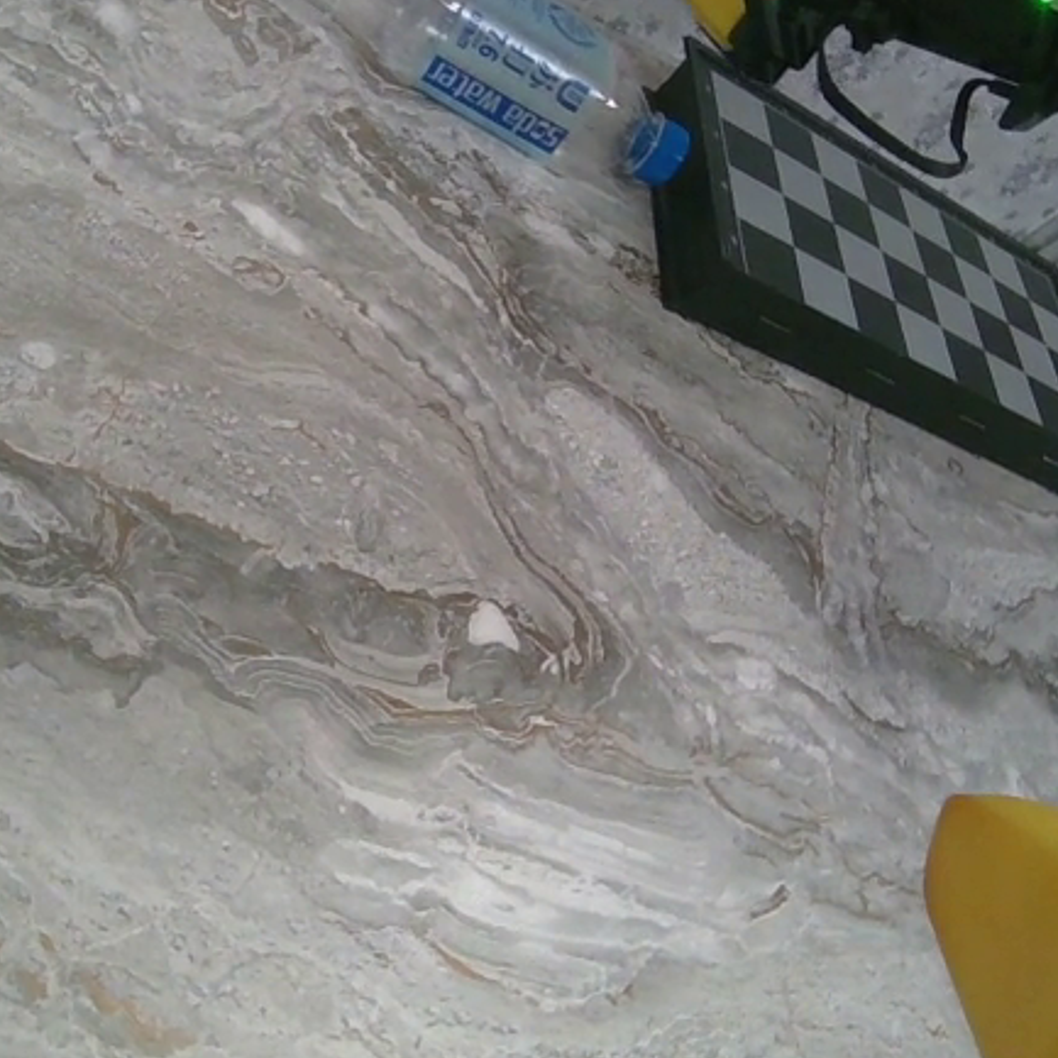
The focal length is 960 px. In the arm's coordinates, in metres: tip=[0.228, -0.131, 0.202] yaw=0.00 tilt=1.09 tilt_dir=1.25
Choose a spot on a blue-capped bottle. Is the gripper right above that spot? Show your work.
Blue-capped bottle: pixel (480, 40)
Where the gripper would land: (49, 989)
Offset right in the image: about 0.098 m
Offset up in the image: about 0.384 m
Image right, in the arm's axes = (cos(yaw), sin(yaw)) = (cos(0.00), sin(0.00)) = (1.000, 0.000)
Image up, in the arm's axes = (-sin(yaw), cos(yaw)) = (0.000, 1.000)
Move = offset right * image right + offset up * image up = 0.098 * (1.000, 0.000) + 0.384 * (0.000, 1.000) = (0.098, 0.384) m
Target = tip + move = (0.228, -0.131) + (0.098, 0.384) = (0.326, 0.253) m
Distance to move = sqrt(0.098^2 + 0.384^2) = 0.396 m
Lined up (within 0.02 m)? 0.396 >= 0.02, so no
